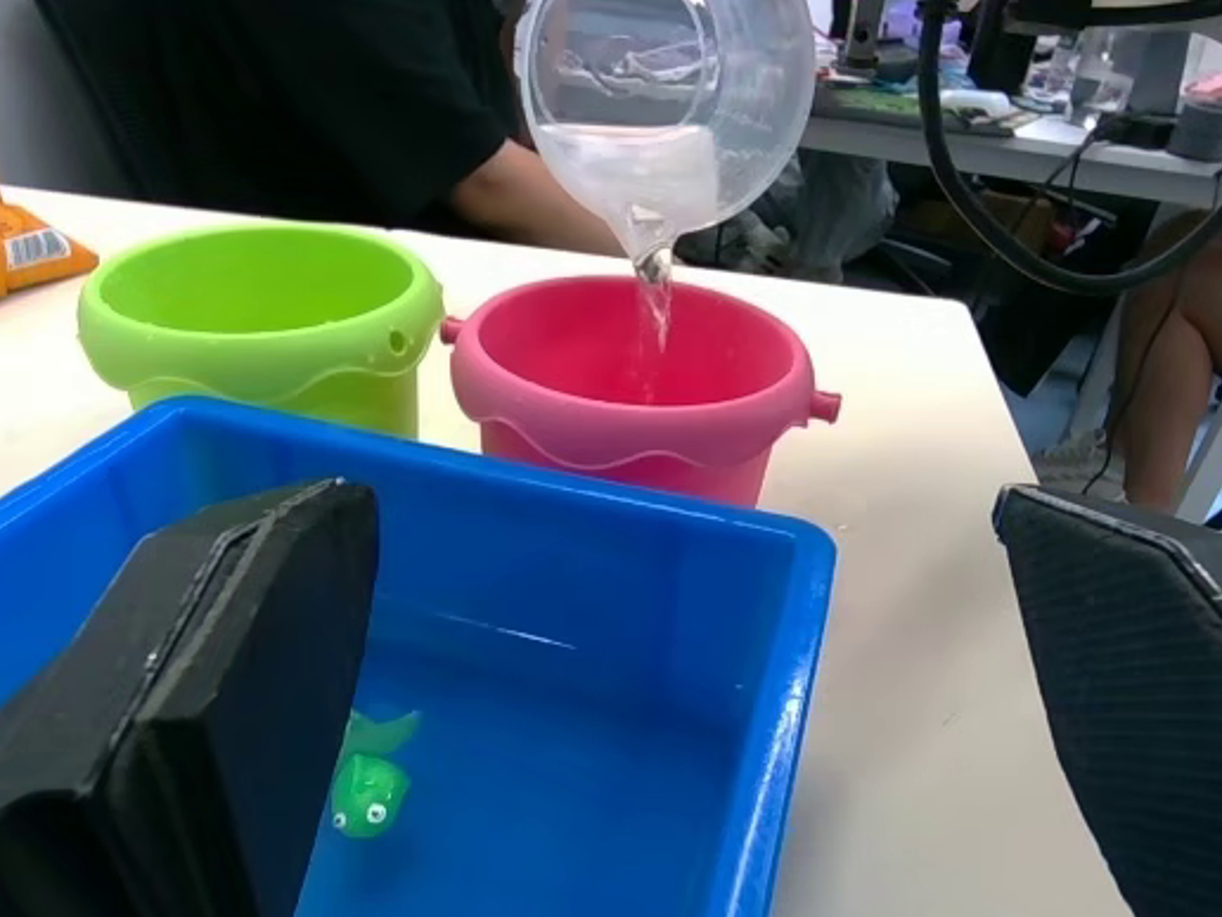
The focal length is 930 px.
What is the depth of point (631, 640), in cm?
26.0
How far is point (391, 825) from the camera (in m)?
0.235
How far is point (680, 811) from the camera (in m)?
0.247
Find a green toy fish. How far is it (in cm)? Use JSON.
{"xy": [368, 792], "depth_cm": 22.8}
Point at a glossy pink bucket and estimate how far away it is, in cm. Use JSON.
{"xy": [552, 413], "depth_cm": 26.5}
